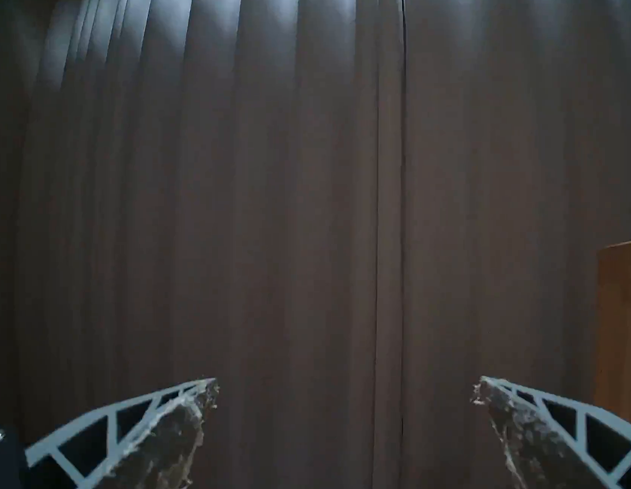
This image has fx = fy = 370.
### Compute the depth of the spot at pixel (595, 162) in camera coordinates.
1: 144.9 cm 2: 53.0 cm 3: 87.7 cm 4: 32.1 cm
3

### does the spot at pixel (200, 245) exceed 180 cm in distance from the camera
1: Yes 2: No
2

### Check if the spot at pixel (339, 166) is closer to camera than the spot at pixel (500, 370).
1: No 2: Yes
1

### Report the depth value at the spot at pixel (103, 144).
1: 160.4 cm 2: 236.0 cm 3: 109.0 cm 4: 347.4 cm
1

### The spot at pixel (399, 334) is how far from the camera?
1: 99.3 cm 2: 368.4 cm 3: 153.7 cm 4: 238.0 cm
1

### The spot at pixel (573, 161) — depth?
1: 62.2 cm 2: 129.7 cm 3: 187.3 cm 4: 89.9 cm
4

### How much distance lies between the spot at pixel (500, 370) and the spot at pixel (103, 144), point to point?
1: 498.1 cm 2: 296.6 cm 3: 176.6 cm 4: 836.3 cm
3

